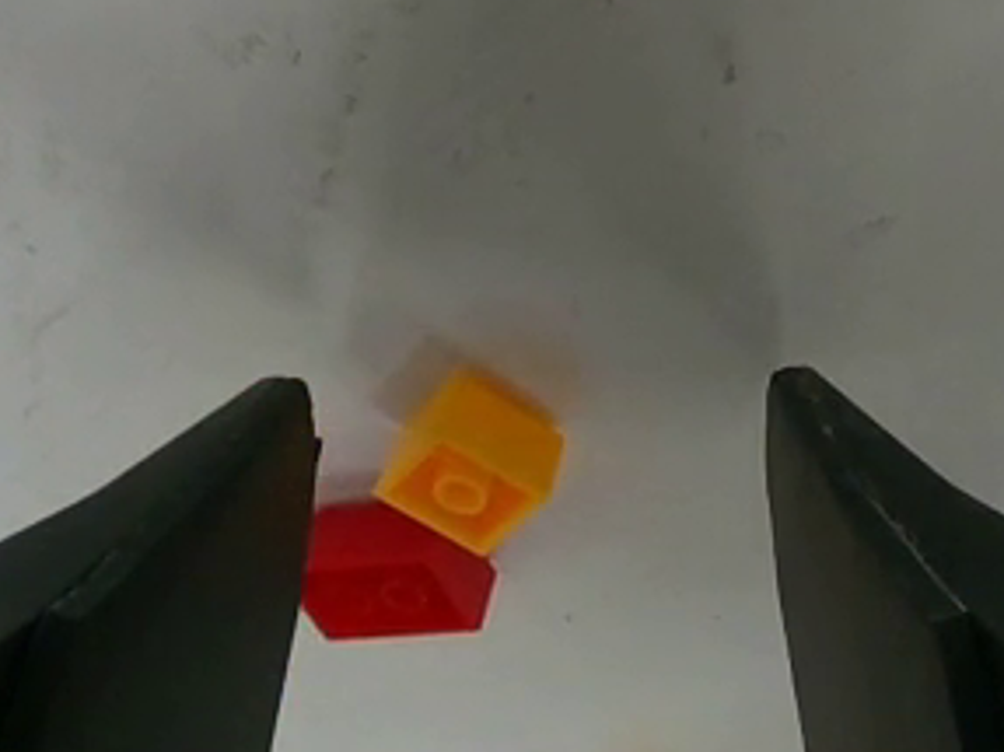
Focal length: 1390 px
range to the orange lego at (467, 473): 6 inches.
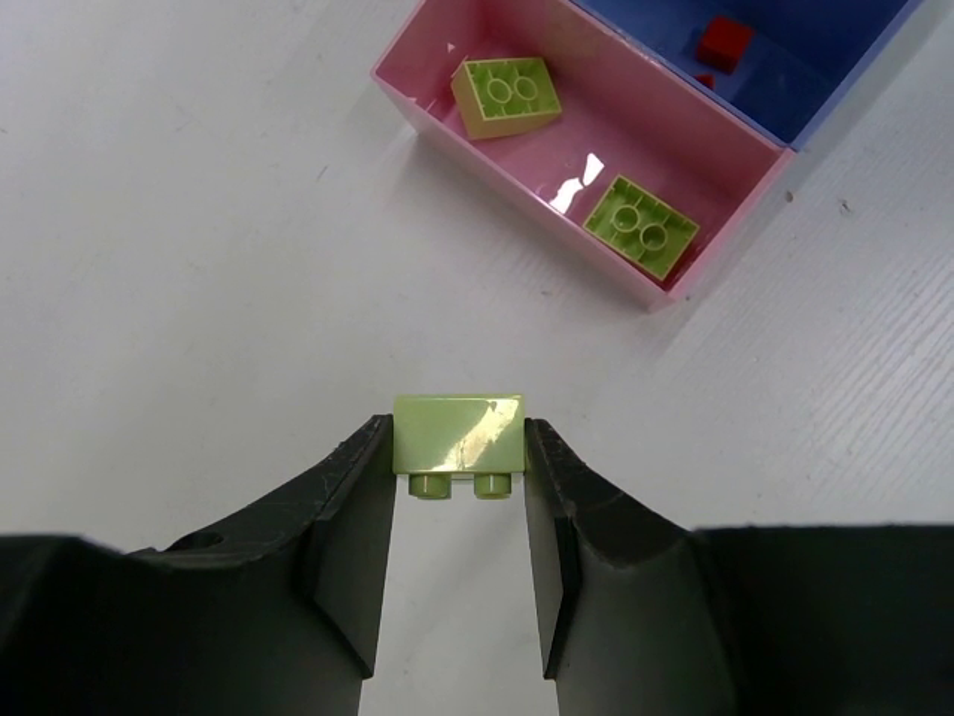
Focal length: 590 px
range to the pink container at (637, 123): 12 inches.
